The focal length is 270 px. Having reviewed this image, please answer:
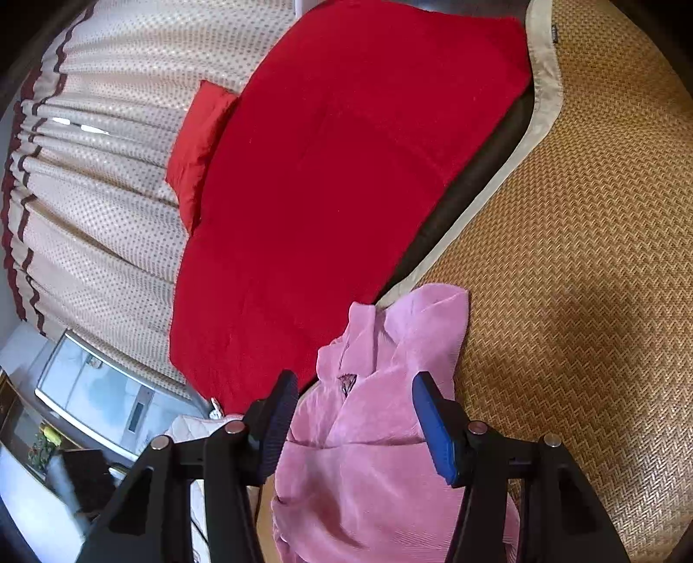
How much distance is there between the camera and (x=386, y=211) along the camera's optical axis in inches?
15.90

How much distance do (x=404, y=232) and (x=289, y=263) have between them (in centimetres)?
23.7

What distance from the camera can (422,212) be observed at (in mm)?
378

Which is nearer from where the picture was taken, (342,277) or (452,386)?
(452,386)

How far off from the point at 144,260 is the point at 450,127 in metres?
1.174

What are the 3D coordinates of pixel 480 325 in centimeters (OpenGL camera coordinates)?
(11.3, -2.2, -21.1)

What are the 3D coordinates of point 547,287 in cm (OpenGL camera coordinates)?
(14.4, 0.9, -15.5)

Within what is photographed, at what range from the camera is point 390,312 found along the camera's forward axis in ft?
1.084

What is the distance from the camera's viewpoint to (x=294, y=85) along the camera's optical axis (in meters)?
0.401

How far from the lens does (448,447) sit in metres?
0.070

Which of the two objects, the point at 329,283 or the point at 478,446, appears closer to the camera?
the point at 478,446

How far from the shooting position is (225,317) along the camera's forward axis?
0.663 meters

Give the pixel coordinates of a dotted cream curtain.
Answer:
[100,182]

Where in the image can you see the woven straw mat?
(585, 260)

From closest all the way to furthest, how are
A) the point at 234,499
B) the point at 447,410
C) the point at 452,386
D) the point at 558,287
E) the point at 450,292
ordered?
1. the point at 234,499
2. the point at 447,410
3. the point at 558,287
4. the point at 452,386
5. the point at 450,292

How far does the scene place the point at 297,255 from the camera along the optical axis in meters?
0.502

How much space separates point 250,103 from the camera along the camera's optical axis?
17.76 inches

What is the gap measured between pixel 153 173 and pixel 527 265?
45.25 inches

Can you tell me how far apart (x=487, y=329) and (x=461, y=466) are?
0.540 feet
